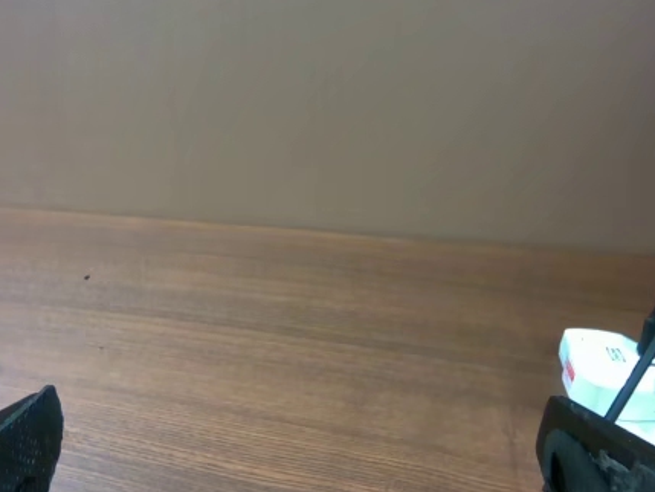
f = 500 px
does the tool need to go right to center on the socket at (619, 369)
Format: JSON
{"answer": true}

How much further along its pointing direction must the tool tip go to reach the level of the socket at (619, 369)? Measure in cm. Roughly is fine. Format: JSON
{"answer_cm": 17}

